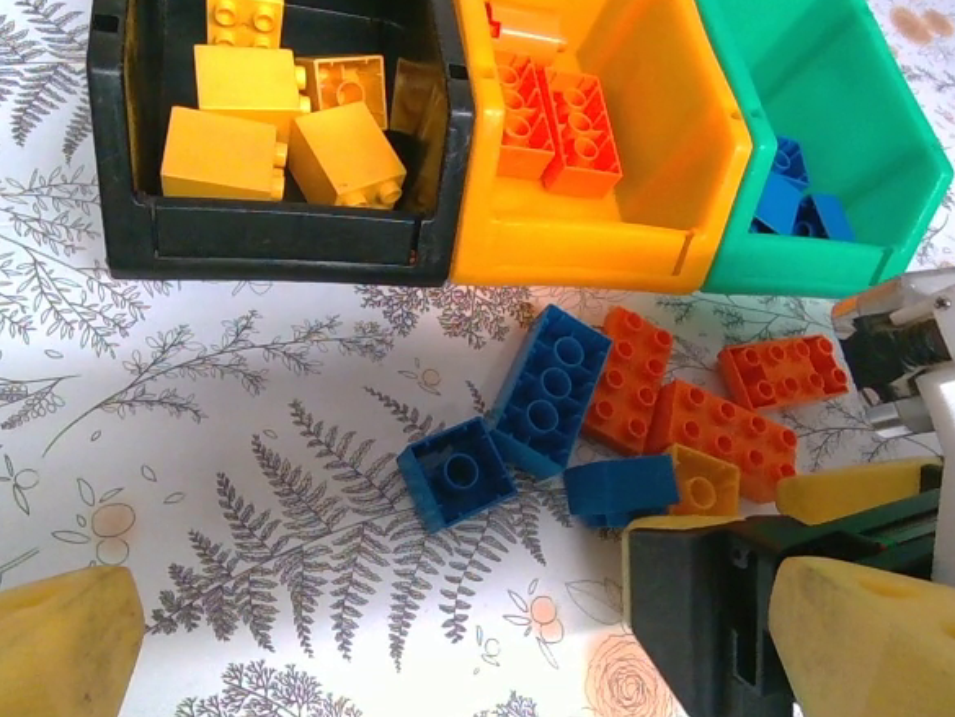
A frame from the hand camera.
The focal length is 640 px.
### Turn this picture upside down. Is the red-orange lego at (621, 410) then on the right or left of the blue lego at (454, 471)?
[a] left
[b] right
a

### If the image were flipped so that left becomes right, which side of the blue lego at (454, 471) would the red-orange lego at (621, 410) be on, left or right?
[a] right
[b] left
b

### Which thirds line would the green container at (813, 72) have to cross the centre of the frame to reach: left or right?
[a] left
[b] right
a

